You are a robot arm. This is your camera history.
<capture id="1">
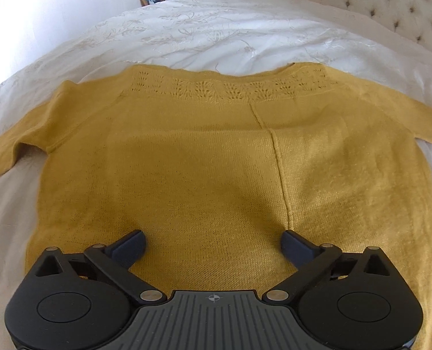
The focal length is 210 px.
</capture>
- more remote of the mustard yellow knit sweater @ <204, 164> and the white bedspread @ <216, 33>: white bedspread
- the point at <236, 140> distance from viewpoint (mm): 162
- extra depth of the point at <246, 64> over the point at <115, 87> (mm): 41
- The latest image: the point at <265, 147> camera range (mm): 158
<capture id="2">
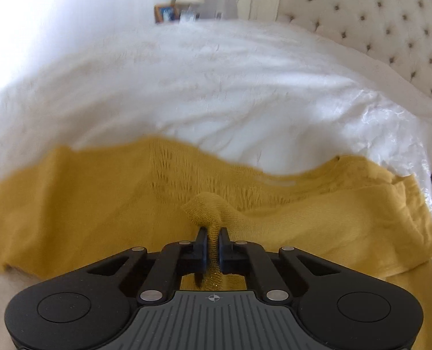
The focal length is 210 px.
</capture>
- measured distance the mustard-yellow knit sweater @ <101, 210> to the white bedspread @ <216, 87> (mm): 245
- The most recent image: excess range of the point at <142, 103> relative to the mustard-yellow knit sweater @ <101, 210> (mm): 108
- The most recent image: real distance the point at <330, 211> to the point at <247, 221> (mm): 79
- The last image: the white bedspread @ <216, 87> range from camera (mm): 314
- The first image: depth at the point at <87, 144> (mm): 164
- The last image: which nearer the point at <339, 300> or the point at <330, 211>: point at <339, 300>
